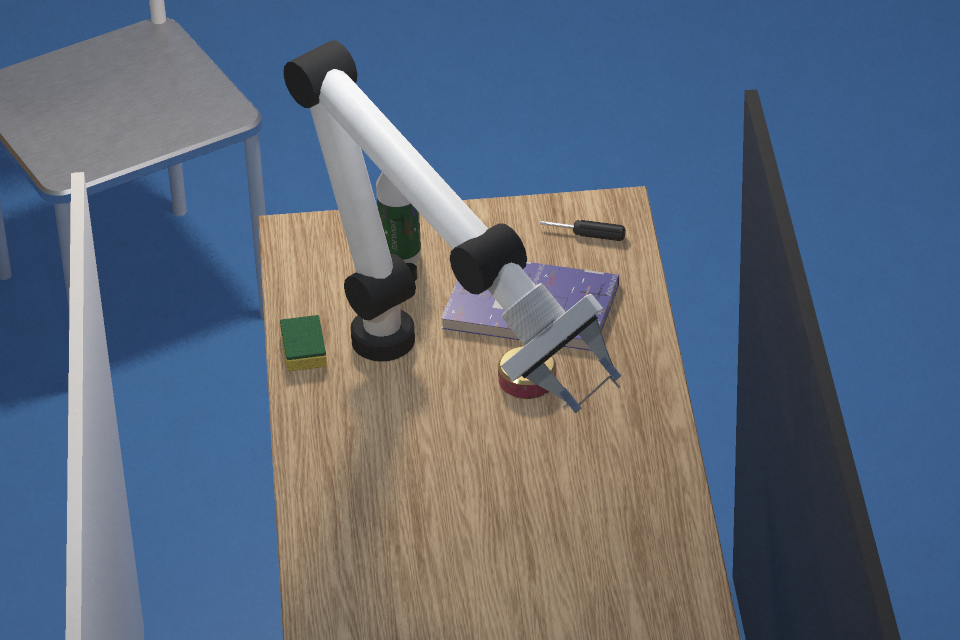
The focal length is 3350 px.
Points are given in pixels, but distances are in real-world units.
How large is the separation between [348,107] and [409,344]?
0.421 metres

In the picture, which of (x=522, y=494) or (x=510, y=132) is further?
(x=510, y=132)

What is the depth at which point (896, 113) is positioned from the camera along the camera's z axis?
22.452 feet

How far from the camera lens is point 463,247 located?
452.4 centimetres

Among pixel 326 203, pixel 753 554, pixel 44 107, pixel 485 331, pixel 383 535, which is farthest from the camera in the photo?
pixel 326 203

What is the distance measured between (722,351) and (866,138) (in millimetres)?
735

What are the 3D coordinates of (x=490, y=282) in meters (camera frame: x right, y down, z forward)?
(0.014, -0.051, 4.530)

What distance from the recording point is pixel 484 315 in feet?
16.314

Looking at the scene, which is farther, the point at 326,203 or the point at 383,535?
the point at 326,203

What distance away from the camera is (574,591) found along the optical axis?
454.4 centimetres

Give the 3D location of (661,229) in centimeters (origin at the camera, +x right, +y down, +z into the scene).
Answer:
(35.6, -17.7, 657.0)

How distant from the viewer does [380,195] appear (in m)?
5.025

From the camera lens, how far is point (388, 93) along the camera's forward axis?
22.805 ft

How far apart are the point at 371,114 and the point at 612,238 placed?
593 millimetres

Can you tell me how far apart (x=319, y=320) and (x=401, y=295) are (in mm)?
153

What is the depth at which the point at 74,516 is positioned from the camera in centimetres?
454.0

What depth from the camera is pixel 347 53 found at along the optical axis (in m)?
4.740

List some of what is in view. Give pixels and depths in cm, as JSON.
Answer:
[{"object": "sponge", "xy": [303, 343], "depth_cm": 492.2}]
